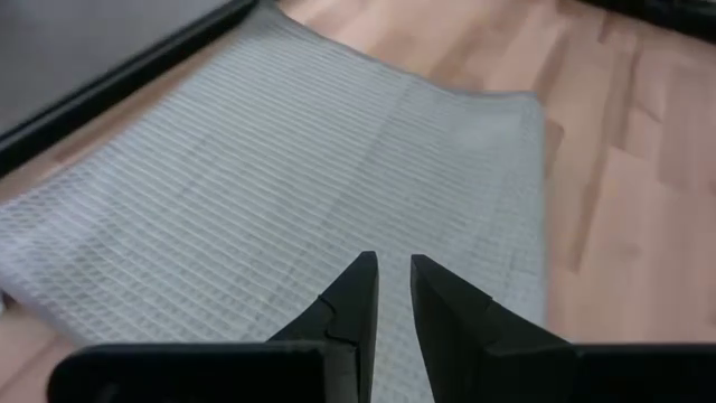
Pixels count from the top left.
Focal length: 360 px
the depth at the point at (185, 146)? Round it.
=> ~30cm
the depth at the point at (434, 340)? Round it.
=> ~8cm
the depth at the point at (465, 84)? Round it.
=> ~38cm
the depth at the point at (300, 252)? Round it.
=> ~26cm
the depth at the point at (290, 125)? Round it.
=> ~32cm
